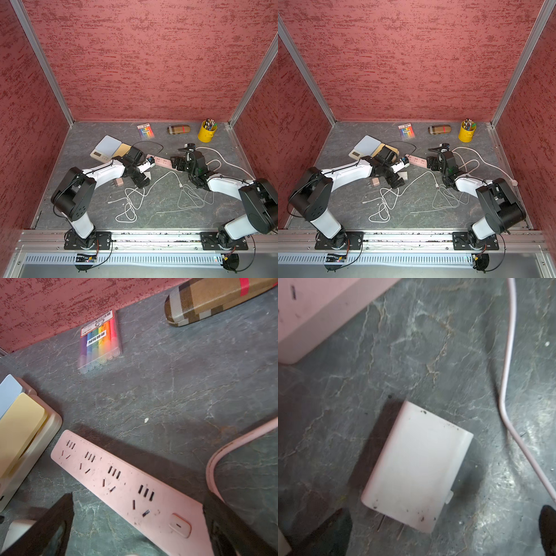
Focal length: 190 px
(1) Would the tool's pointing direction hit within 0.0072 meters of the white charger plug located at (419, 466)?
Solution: no
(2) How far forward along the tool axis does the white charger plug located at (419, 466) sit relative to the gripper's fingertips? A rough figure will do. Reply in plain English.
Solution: 0.02 meters ahead.
